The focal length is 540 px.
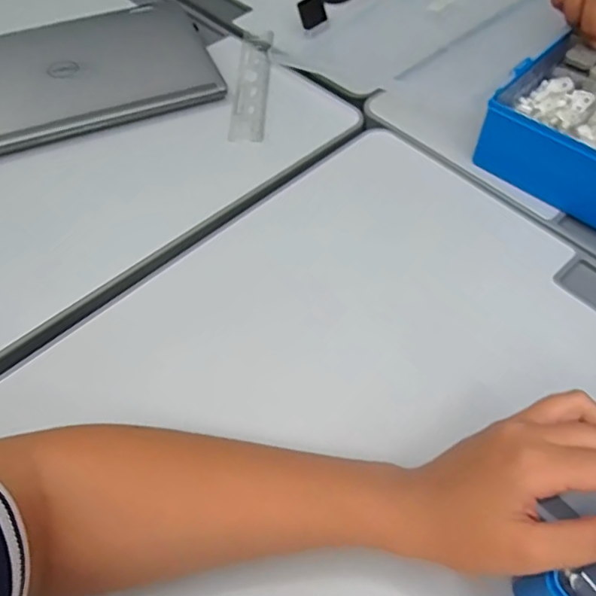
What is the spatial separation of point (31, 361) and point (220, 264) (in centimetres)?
16.5

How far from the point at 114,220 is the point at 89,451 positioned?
38.2cm

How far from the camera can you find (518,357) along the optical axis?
423 mm

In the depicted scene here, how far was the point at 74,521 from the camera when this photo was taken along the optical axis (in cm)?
28.1

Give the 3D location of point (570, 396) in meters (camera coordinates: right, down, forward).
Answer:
(0.147, 0.054, 0.292)

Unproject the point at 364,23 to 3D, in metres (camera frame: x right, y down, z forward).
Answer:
(0.077, -0.318, 0.624)

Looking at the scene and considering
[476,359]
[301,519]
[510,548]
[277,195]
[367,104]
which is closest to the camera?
[510,548]

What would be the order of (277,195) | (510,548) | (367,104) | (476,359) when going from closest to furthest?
1. (510,548)
2. (476,359)
3. (277,195)
4. (367,104)

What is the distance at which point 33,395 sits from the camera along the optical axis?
41.1cm

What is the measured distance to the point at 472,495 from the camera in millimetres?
270

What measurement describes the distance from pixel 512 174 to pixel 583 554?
330 millimetres

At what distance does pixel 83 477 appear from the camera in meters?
0.294

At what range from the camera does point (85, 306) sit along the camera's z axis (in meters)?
0.430

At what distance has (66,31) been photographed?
0.566 meters

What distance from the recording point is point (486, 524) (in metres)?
0.264

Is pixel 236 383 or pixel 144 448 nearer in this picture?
pixel 144 448

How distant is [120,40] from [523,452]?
1.818ft

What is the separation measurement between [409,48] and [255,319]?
1.184 ft

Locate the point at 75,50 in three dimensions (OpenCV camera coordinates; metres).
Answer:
(-0.230, -0.256, 0.557)

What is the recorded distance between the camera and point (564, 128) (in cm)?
44.5

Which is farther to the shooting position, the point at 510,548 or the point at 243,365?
the point at 243,365

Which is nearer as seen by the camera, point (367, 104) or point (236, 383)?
point (236, 383)

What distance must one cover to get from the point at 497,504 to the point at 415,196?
0.290 metres
